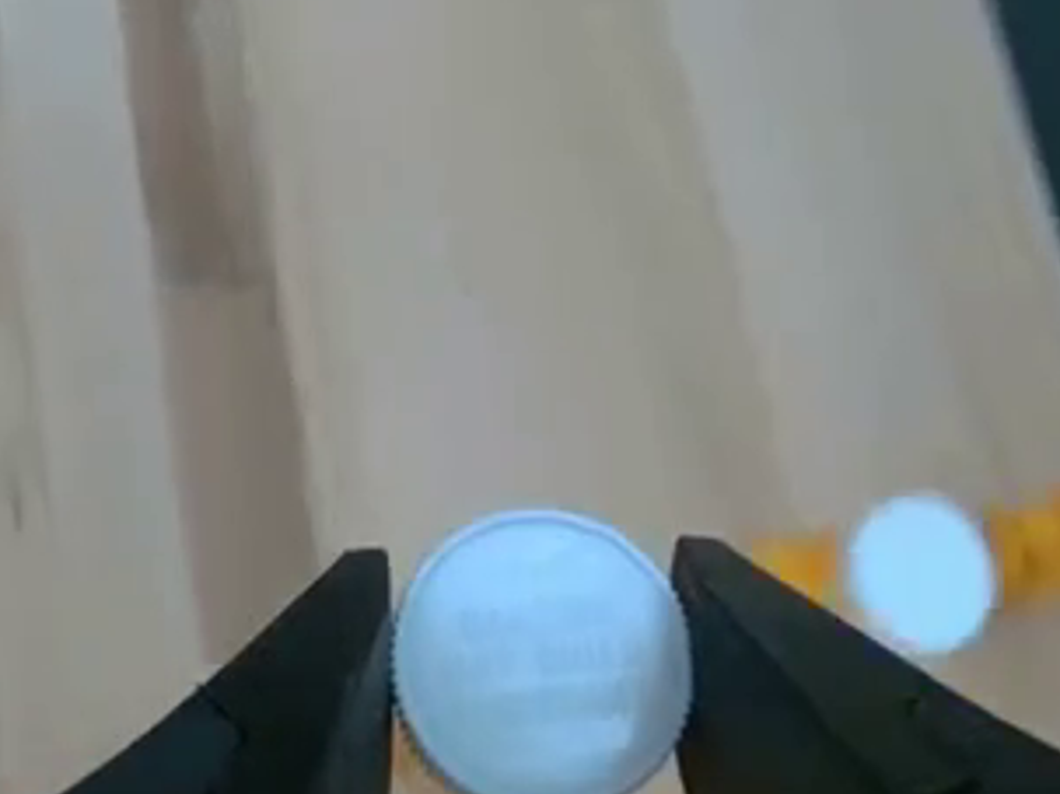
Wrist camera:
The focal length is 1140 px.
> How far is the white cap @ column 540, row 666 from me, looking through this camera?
Maybe 9.5 centimetres.
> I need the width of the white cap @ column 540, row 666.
Maybe 2.6 centimetres.
